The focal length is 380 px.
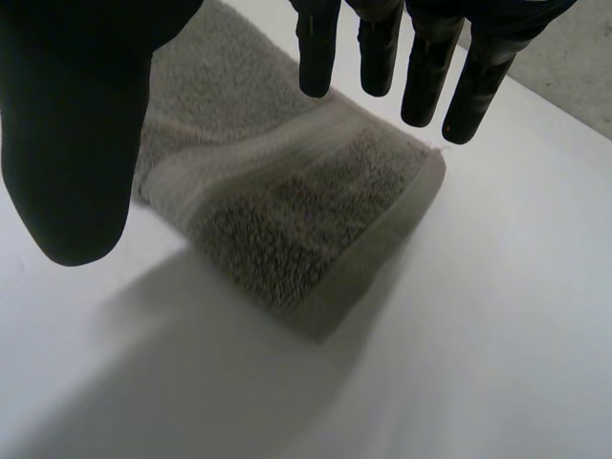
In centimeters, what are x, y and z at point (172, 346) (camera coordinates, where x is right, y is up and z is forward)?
(-7.8, -7.2, 22.4)

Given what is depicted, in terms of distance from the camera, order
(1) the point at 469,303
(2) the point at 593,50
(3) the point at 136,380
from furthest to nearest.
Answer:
(2) the point at 593,50 > (1) the point at 469,303 > (3) the point at 136,380

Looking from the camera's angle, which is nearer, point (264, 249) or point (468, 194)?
point (264, 249)

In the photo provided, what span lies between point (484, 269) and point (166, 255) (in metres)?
0.26

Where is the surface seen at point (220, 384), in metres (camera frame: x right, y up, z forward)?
(-0.048, -0.092, 0.219)

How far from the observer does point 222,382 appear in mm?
220

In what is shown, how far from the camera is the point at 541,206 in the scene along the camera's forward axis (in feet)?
1.28

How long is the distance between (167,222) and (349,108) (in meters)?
0.23

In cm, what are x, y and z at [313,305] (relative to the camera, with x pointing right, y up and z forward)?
(0.7, -5.5, 26.0)

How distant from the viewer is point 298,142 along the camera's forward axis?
34.2 cm

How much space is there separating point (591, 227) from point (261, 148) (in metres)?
0.35

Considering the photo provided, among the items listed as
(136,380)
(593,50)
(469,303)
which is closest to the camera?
(136,380)

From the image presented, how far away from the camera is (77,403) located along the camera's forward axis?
0.643 ft

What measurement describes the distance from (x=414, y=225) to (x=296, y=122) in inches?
5.68

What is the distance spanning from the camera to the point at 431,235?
330 mm

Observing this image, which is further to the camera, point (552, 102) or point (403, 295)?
point (552, 102)

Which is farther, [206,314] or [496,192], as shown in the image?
[496,192]

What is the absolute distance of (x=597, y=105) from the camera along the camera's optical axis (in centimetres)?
53.8

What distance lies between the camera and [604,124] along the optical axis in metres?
0.54

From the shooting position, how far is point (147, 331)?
0.23 m

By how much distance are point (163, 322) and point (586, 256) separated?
0.38m

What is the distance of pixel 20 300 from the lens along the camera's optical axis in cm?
21.6

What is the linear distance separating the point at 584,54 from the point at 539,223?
0.32m
